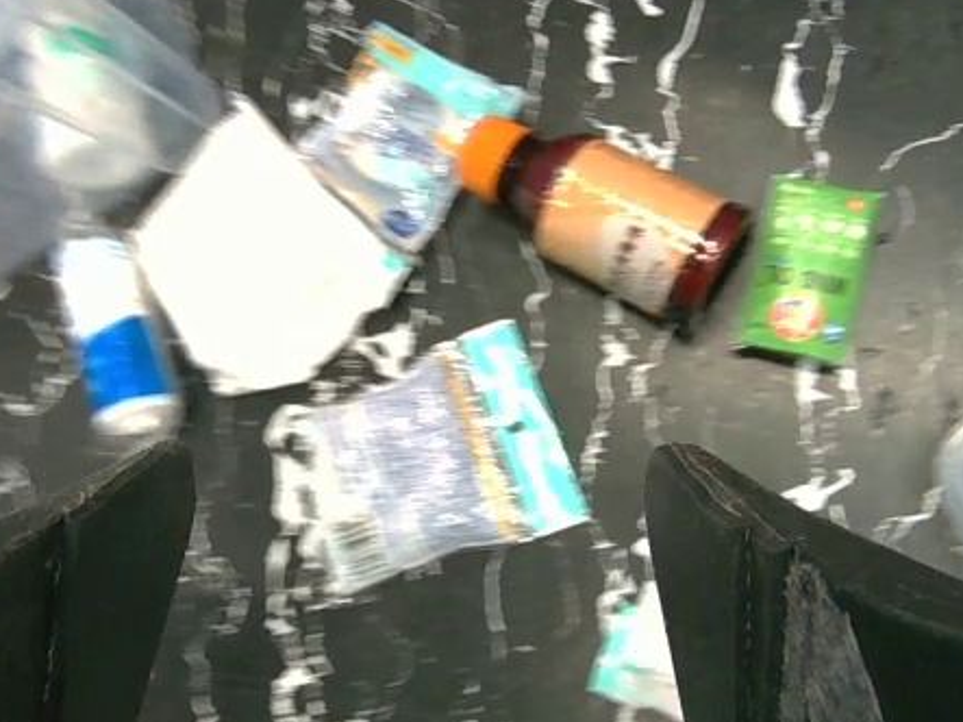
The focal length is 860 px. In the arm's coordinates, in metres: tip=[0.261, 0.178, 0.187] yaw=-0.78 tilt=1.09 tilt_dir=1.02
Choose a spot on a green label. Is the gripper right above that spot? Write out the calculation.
Green label: at (818, 229)
Going straight down, the gripper lands at: (616, 479)
Gap right in the image ≈ 0.072 m
Gap up in the image ≈ 0.078 m
Image right, in the arm's axes = (cos(yaw), sin(yaw)) = (cos(-0.78), sin(-0.78)) = (0.711, -0.703)
Image up, in the arm's axes = (-sin(yaw), cos(yaw)) = (0.703, 0.711)
Move = gap right × image right + gap up × image up = 0.072 × (0.711, -0.703) + 0.078 × (0.703, 0.711) = (0.106, 0.005) m
New position = tip + move = (0.261, 0.178) + (0.106, 0.005) = (0.367, 0.183) m
Distance to move = √(0.106² + 0.005²) = 0.106 m
Lined up (within 0.02 m)? 0.106 ≥ 0.02, so no
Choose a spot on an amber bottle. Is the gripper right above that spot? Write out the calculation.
Amber bottle: at (629, 225)
Going straight down, the gripper lands at: (616, 479)
Gap right in the image ≈ 0.016 m
Gap up in the image ≈ 0.078 m
Image right, in the arm's axes = (cos(yaw), sin(yaw)) = (cos(-0.78), sin(-0.78)) = (0.711, -0.703)
Image up, in the arm's axes = (-sin(yaw), cos(yaw)) = (0.703, 0.711)
Move = gap right × image right + gap up × image up = 0.016 × (0.711, -0.703) + 0.078 × (0.703, 0.711) = (0.066, 0.044) m
New position = tip + move = (0.261, 0.178) + (0.066, 0.044) = (0.327, 0.222) m
Distance to move = √(0.066² + 0.044²) = 0.079 m
Lined up (within 0.02 m)? 0.079 ≥ 0.02, so no
